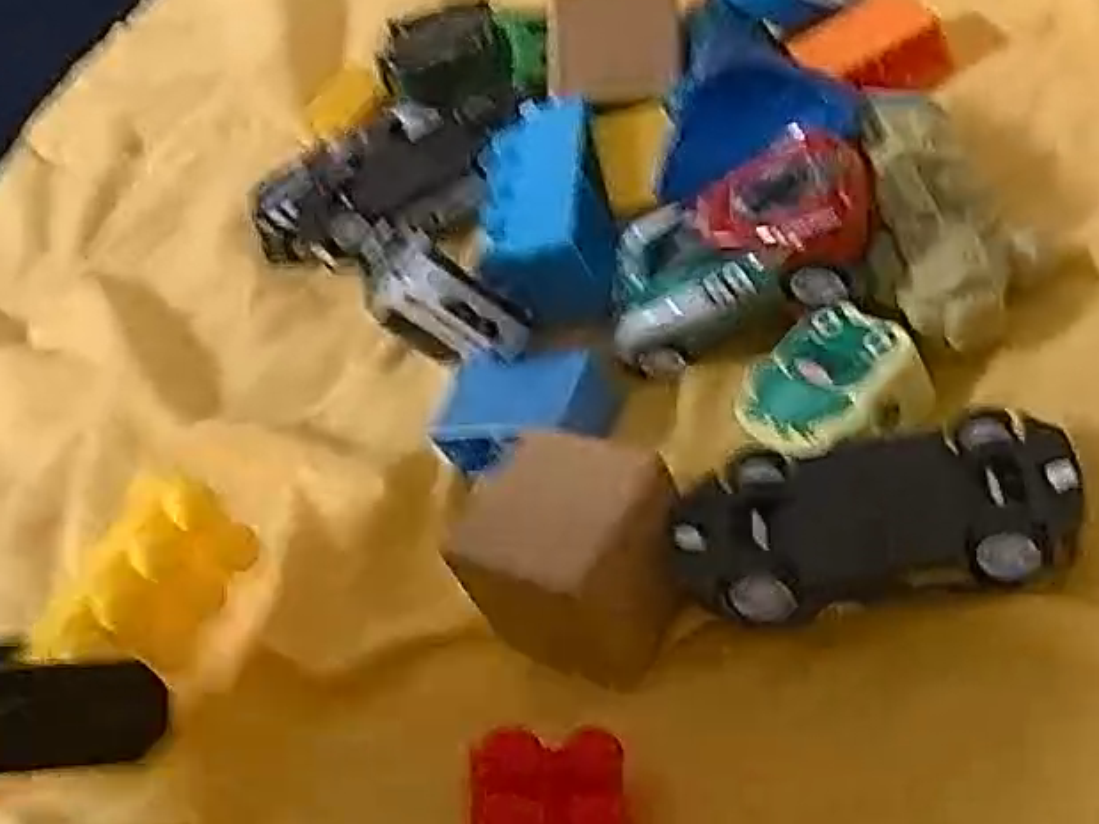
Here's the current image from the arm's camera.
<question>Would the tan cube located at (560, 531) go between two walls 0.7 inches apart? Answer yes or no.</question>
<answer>No</answer>
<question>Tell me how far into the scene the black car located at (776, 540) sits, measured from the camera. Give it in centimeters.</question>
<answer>Somewhere near 21.0 centimeters.</answer>
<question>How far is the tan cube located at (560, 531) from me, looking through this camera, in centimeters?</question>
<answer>21.2 centimeters, roughly.</answer>
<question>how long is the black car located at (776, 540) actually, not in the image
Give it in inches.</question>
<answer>Around 2.6 inches, longest side.</answer>
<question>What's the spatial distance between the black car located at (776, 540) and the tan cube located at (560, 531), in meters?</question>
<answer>About 0.035 meters.</answer>
